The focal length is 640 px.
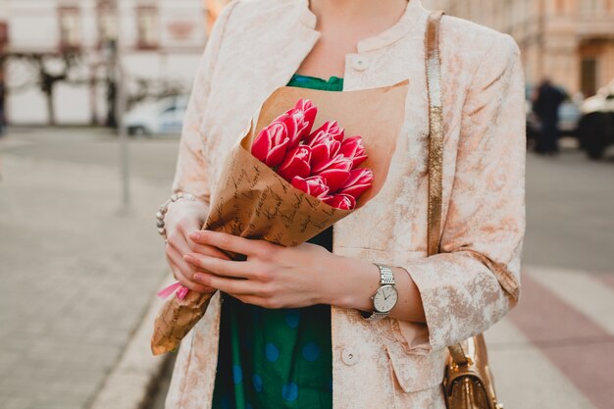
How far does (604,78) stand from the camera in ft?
117

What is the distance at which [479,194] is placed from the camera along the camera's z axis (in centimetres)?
117

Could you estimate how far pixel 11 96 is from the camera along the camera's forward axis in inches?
1398

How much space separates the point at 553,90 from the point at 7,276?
13.9m

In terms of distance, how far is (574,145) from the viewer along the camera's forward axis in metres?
20.0

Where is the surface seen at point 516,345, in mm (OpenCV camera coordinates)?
(1367, 922, 4152)

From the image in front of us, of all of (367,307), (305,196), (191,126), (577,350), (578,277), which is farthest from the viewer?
(578,277)

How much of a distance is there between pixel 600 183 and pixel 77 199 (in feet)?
28.9

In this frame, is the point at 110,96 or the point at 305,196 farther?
the point at 110,96

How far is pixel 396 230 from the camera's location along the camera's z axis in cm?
120

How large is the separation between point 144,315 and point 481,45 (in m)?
3.91

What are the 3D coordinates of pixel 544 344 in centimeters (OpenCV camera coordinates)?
(156, 92, 417)

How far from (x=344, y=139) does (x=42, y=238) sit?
6627mm

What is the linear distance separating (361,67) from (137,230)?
660 centimetres

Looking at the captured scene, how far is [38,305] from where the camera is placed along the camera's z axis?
4.76m

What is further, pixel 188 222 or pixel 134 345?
pixel 134 345

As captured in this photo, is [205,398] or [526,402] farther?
[526,402]

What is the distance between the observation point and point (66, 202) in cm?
927

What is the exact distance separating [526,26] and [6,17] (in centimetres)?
3078

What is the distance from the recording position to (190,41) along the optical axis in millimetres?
37406

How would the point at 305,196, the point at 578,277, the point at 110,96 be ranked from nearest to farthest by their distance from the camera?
1. the point at 305,196
2. the point at 578,277
3. the point at 110,96

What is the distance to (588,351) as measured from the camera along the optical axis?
4.05m

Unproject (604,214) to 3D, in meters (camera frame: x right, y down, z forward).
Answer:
(3.97, 0.13, 8.48)
